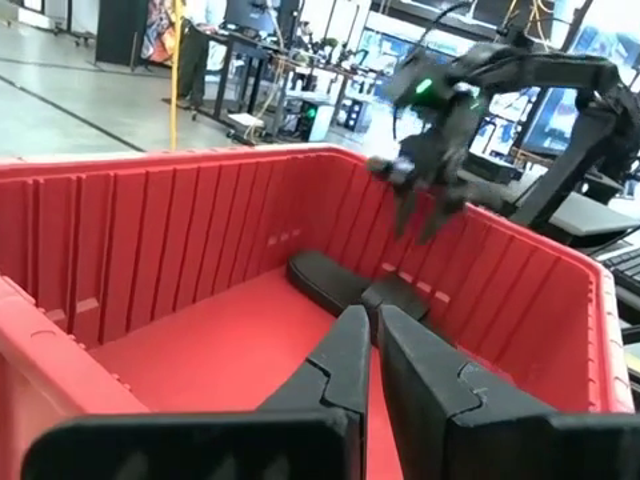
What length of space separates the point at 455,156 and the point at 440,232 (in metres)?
0.11

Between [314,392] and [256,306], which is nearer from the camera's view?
[314,392]

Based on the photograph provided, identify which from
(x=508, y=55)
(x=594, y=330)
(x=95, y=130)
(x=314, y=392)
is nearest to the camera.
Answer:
(x=314, y=392)

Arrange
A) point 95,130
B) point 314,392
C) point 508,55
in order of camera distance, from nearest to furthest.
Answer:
point 314,392
point 508,55
point 95,130

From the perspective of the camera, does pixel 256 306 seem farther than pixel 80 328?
Yes

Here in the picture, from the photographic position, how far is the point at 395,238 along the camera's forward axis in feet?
1.98

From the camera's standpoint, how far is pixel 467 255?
0.58m

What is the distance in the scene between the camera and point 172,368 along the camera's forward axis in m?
0.43

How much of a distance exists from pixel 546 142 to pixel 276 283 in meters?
1.01

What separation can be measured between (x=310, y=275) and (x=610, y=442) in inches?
23.25

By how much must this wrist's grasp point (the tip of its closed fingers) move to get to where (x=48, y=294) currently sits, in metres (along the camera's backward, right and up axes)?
(-0.245, -0.233, -0.024)

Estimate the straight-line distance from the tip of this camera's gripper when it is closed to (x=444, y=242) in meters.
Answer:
0.51

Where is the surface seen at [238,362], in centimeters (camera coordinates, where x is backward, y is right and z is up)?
(-46.2, -8.7, -13.0)

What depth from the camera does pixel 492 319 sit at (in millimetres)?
575

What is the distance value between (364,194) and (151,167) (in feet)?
1.09

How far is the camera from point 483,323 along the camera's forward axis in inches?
22.92

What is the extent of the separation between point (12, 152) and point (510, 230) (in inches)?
123.17

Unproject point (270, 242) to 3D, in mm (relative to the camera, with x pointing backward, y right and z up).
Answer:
(-603, -69, -3)

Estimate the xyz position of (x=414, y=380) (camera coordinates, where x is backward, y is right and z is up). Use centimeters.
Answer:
(-7.4, 1.6, -2.4)

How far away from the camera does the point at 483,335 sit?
0.58 m

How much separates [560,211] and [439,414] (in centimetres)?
128.1

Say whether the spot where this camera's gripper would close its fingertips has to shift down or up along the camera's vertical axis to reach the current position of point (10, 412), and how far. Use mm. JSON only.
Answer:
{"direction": "down", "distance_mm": 68}

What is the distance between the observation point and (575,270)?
505mm

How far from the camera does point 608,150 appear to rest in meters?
0.65

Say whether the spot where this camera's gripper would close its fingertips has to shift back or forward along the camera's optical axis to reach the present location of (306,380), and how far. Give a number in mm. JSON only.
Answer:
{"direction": "back", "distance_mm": 41}

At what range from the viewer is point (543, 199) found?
2.269 feet
